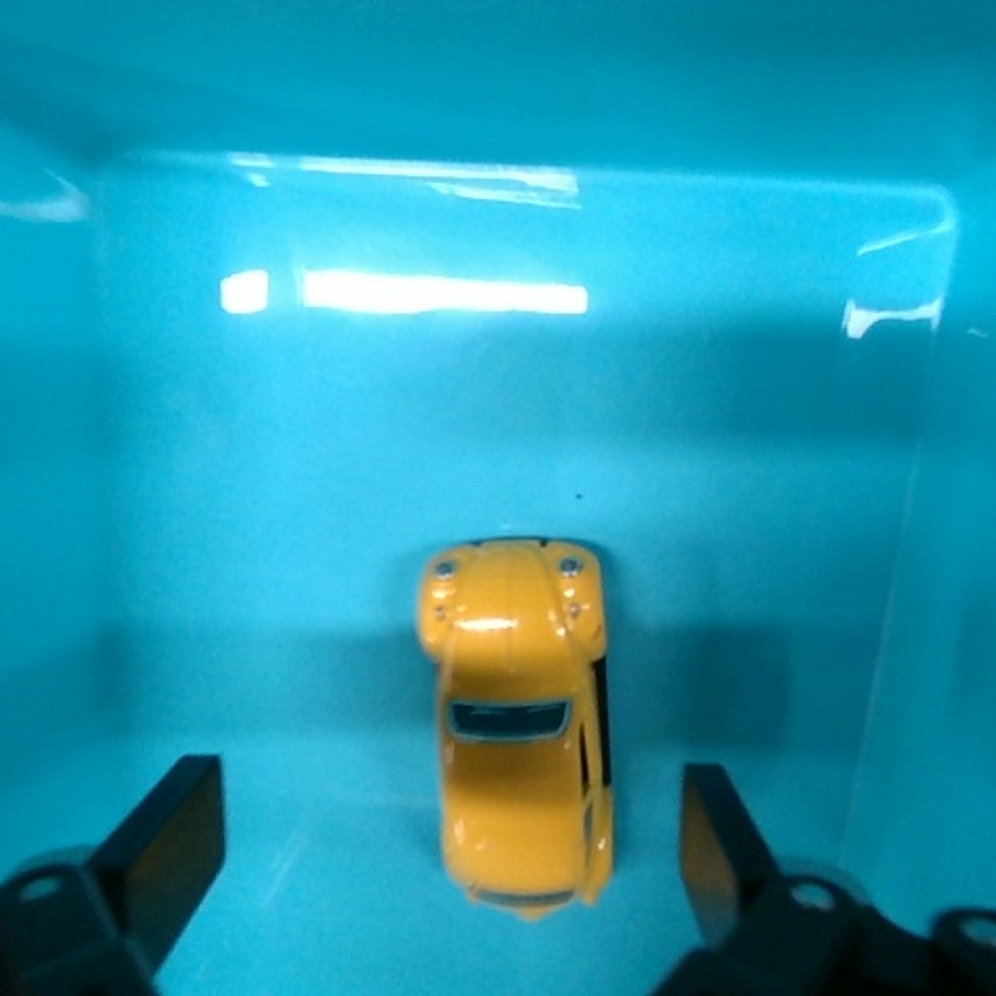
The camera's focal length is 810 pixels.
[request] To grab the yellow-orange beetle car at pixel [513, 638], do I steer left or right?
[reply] Right, as far as I can tell.
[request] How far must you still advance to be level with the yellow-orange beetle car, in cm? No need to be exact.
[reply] Looks like 3 cm.
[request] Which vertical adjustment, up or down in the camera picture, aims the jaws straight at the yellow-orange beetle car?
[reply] Up, in the image.
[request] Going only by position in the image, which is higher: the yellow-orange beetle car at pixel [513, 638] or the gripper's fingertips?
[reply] In the image, the yellow-orange beetle car at pixel [513, 638] appears higher than the gripper's fingertips.
